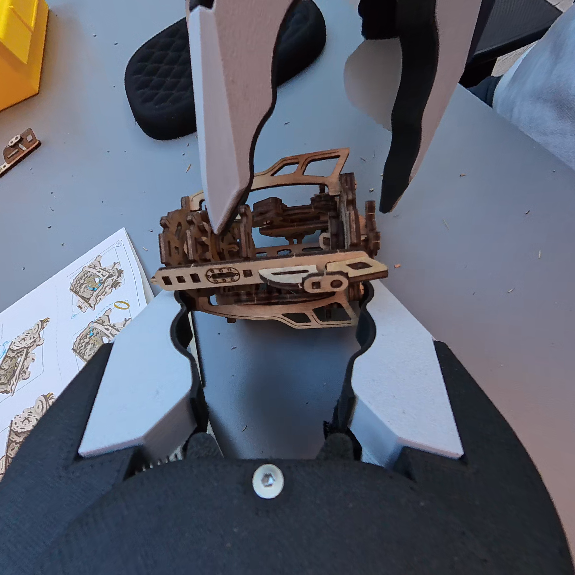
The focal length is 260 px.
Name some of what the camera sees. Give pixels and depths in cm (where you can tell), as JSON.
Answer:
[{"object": "instruction sheet", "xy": [46, 340], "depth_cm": 17.8}, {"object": "grey table", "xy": [473, 289], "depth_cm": 14.9}, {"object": "wooden model", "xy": [268, 254]}]

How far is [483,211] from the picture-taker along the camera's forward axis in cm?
16.2

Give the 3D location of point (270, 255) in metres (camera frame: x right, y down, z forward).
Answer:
(-0.010, -0.017, 0.143)

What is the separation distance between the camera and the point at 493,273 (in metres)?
0.15

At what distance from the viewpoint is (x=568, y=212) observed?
15.3cm

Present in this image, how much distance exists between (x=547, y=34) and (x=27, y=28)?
516 mm

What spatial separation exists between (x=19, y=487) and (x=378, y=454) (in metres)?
0.08

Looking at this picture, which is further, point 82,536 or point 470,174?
point 470,174

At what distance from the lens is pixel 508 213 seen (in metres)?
0.16

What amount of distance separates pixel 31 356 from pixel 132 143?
7.75 inches

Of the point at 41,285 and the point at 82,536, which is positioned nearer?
the point at 82,536

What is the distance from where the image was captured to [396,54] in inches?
4.82

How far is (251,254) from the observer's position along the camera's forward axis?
4.00 inches

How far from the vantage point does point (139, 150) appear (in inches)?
9.42

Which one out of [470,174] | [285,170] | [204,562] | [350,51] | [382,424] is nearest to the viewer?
[204,562]

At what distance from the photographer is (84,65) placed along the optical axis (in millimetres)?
305

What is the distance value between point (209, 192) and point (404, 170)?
9.7cm

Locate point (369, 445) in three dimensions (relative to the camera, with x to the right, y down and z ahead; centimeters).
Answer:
(2.1, 4.1, 6.8)
